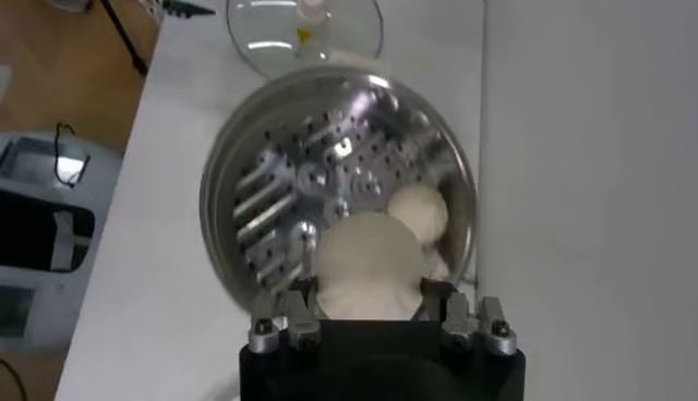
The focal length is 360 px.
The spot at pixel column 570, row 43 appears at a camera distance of 54 cm.
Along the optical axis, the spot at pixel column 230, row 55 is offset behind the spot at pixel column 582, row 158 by 12 cm.
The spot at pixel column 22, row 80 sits 120 cm from the camera.
